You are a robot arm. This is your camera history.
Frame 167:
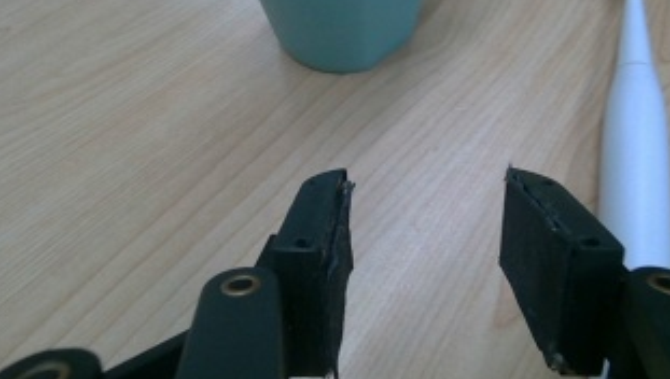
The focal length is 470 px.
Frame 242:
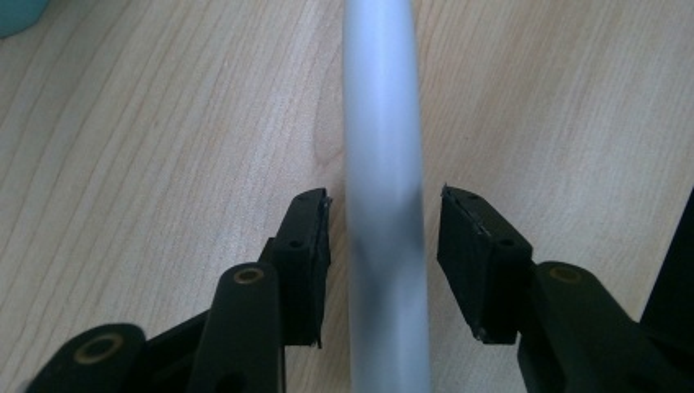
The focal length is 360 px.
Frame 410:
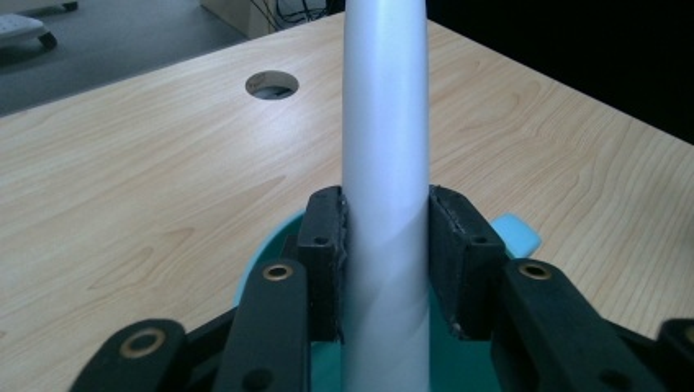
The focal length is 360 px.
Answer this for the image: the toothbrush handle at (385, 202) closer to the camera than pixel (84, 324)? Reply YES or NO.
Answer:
YES.
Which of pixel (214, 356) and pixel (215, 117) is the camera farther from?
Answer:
Probably pixel (215, 117).
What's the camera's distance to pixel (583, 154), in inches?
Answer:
That's 11.9 inches.
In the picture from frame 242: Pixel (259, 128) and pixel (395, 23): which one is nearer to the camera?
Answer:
Pixel (395, 23) is nearer the lens.
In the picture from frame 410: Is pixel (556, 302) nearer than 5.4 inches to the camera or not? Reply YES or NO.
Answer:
YES.
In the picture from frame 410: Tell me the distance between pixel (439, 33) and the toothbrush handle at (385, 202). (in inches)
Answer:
I get 16.3 inches.
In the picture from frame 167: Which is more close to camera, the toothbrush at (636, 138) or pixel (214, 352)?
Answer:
Pixel (214, 352), by the look of it.
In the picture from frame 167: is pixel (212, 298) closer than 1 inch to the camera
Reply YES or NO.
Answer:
NO.
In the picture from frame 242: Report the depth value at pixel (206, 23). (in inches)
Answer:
Depth: 4.9 inches.
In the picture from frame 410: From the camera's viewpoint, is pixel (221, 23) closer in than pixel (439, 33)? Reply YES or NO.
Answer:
NO.
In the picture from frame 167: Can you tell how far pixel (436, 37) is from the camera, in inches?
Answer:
I'd estimate 9.0 inches.
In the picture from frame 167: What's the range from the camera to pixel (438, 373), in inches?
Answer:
6.2 inches or so.
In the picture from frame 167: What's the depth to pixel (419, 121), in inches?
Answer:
About 8.1 inches.
